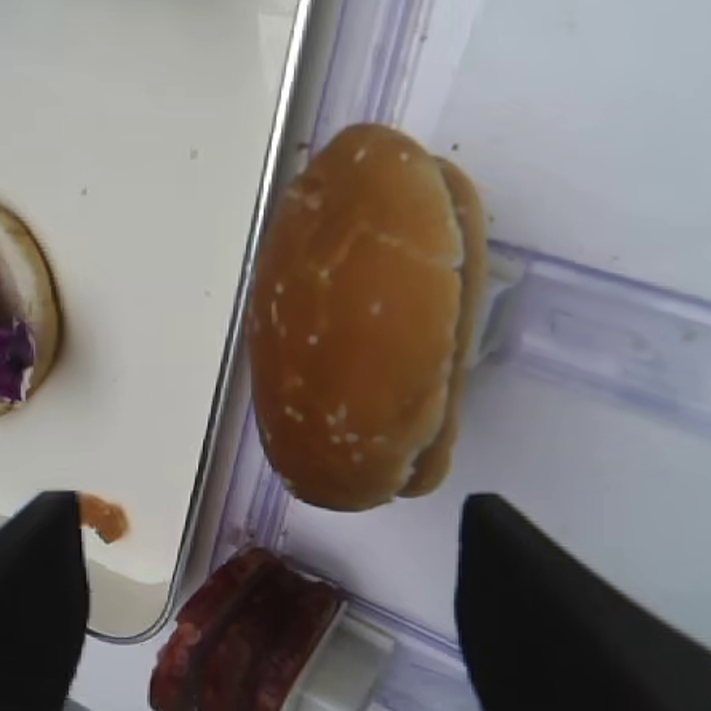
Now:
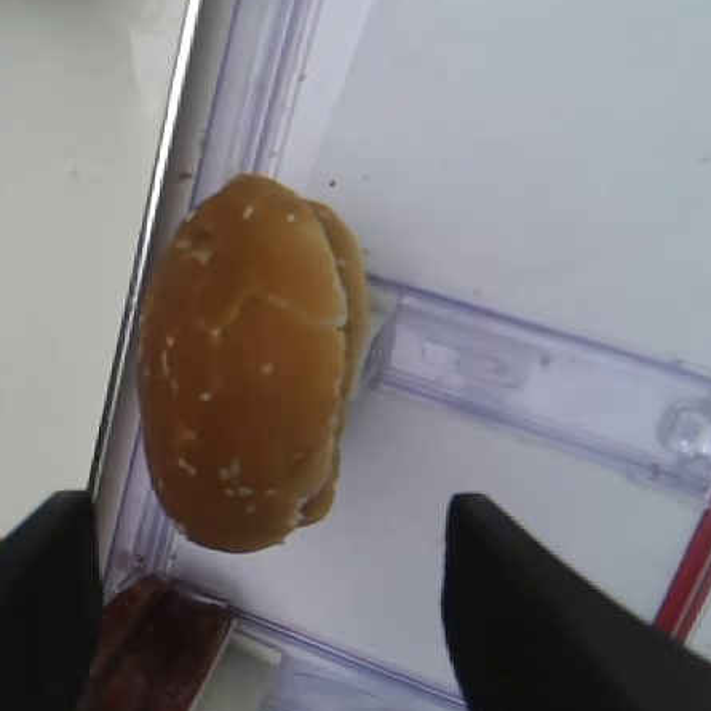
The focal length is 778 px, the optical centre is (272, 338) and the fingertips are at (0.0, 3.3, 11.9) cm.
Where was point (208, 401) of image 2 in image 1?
[315, 344]
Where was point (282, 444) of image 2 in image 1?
[390, 388]
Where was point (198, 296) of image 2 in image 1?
[308, 240]
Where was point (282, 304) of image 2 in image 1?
[392, 242]
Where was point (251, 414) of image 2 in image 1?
[359, 356]
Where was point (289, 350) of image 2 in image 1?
[400, 289]
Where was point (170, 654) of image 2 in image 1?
[276, 627]
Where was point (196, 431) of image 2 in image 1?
[304, 377]
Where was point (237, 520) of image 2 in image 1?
[344, 469]
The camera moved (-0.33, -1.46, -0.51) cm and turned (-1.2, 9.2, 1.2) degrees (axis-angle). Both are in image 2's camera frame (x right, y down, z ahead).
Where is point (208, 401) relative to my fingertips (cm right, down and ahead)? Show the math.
Same point in image 1: (315, 344)
Lens distortion: small
With the camera's turn undone = (315, 344) rotated by (1.2, -9.2, -1.2) degrees = (190, 328)
Shift in y = 328 − 401 = -73 px
Pixels from centre = 328 − 338 = -10 px
Depth = (focal length × move down − pixels from centre × move ahead) / shift = (778 × (-1.46) − (-10) × (-0.51)) / (-73) = (-1135.88 − 5.1) / (-73) = -1140.98 / (-73) = 15.6 cm
Right of the camera = (x − centre x) × depth / focal length = (208 − 272) × 15.6 / 778 = -1.3 cm
Down from the camera = (y − centre y) × depth / focal length = (401 − 338) × 15.6 / 778 = 1.3 cm
From the fingertips = (right, down, depth) − fingertips = (-1.3, 1.3, 15.6) − (0.0, 3.3, 11.9) = (-1.3, -2.0, 3.7) cm
Between the fingers? no
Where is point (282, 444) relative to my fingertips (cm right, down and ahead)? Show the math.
Same point in image 1: (390, 388)
Lens distortion: small
With the camera's turn undone = (390, 388) rotated by (1.2, -9.2, -1.2) degrees = (265, 370)
Shift in y = 370 − 444 = -74 px
Pixels from centre = 370 − 338 = 32 px
Depth = (focal length × move down − pixels from centre × move ahead) / shift = (778 × (-1.46) − 32 × (-0.51)) / (-74) = (-1135.88 − (-16.32)) / (-74) = -1119.56 / (-74) = 15.1 cm
Right of the camera = (x − centre x) × depth / focal length = (282 − 272) × 15.1 / 778 = 0.2 cm
Down from the camera = (y − centre y) × depth / focal length = (444 − 338) × 15.1 / 778 = 2.1 cm
From the fingertips = (right, down, depth) − fingertips = (0.2, 2.1, 15.1) − (0.0, 3.3, 11.9) = (0.2, -1.2, 3.2) cm
Between the fingers? no
